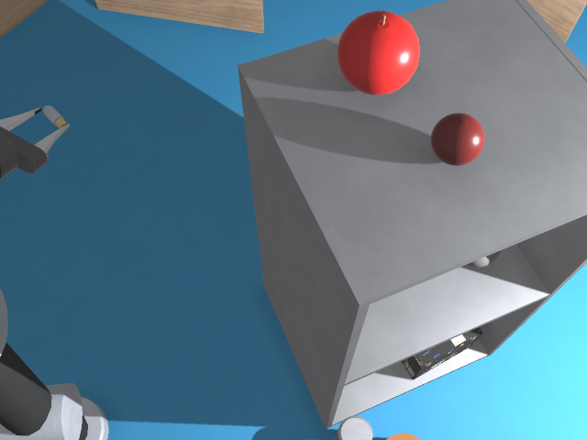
The z-distance from the camera to the plug near [54, 116] is 1.075m.
Comparing the ball near [457, 139] and point [195, 81], the more distant object is point [195, 81].
In the depth comparison of point [85, 329] and point [266, 182], the closer one is point [266, 182].
